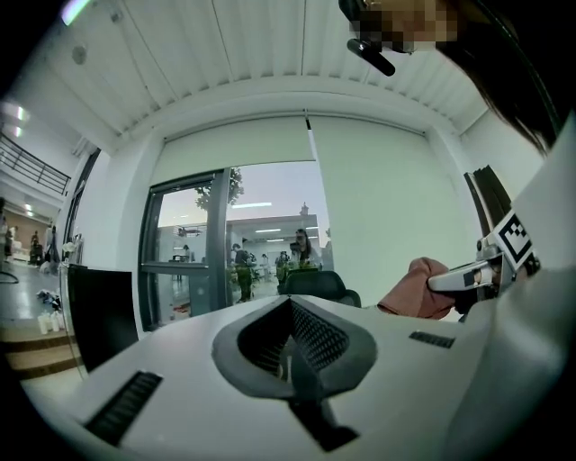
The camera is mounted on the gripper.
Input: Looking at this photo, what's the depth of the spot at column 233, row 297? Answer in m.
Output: Approximately 0.943 metres
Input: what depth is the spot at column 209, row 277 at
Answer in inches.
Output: Approximately 35.7 inches
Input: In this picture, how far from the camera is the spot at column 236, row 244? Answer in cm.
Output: Approximately 100.1 centimetres
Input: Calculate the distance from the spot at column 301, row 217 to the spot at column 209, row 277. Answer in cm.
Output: Approximately 83.4 centimetres
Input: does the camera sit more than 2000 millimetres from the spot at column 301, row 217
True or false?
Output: False
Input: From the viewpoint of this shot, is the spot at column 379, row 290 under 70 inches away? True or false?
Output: True
